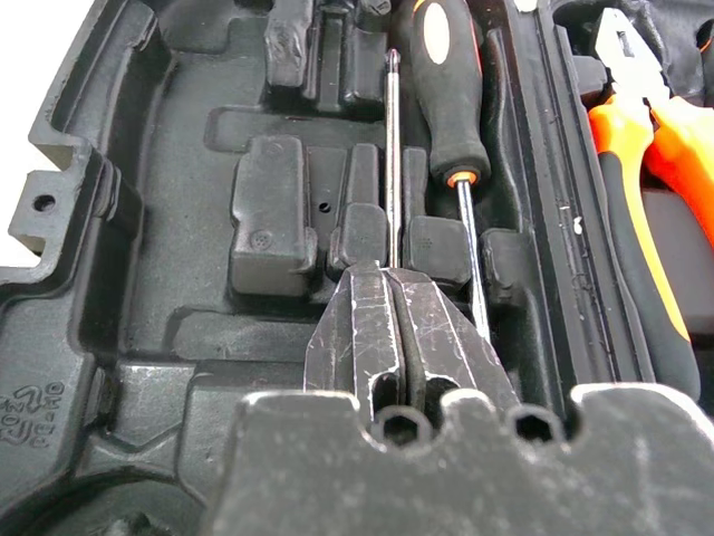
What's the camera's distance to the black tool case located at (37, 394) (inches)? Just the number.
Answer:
3.7
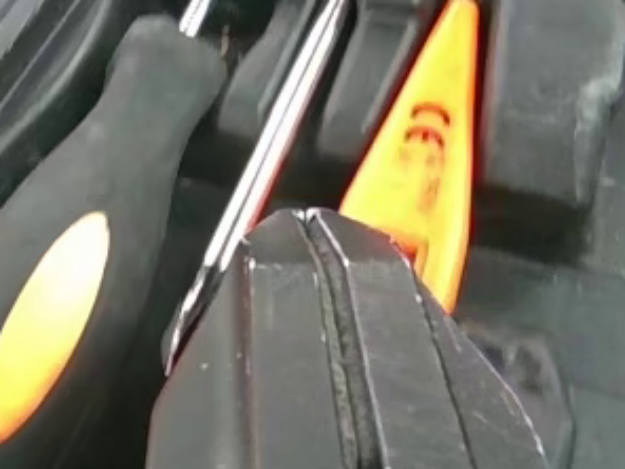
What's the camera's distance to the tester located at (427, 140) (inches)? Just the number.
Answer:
4.6
